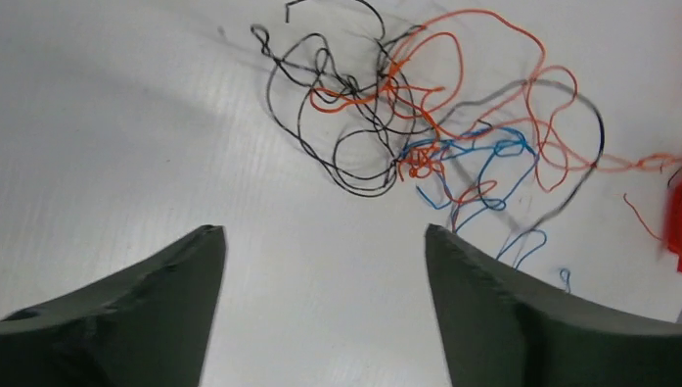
Query: What's the distance to pixel (316, 43) from the camera position?
Result: 250 mm.
Query: What distance separates pixel (636, 258) from pixel (316, 43)?
Result: 525 mm.
Query: Give me the range from the camera to pixel (324, 291).
Result: 307 mm.
Query: Which is further off, pixel (491, 318) or pixel (673, 57)?
Result: Pixel (673, 57).
